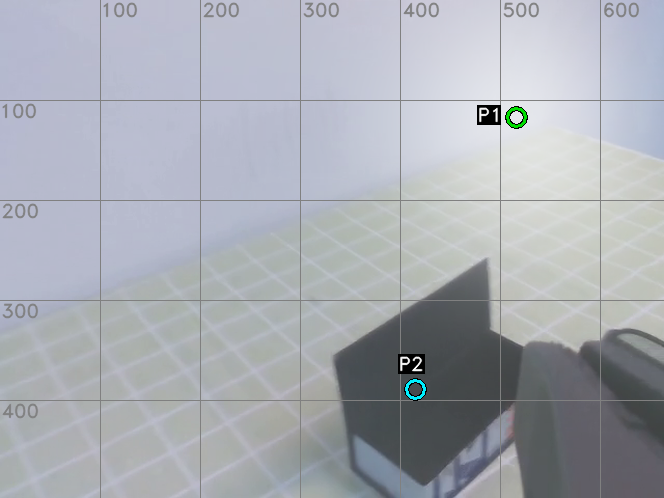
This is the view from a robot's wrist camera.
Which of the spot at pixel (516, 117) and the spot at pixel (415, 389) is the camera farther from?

The spot at pixel (516, 117).

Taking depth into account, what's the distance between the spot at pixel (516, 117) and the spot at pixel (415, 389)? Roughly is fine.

25 in.

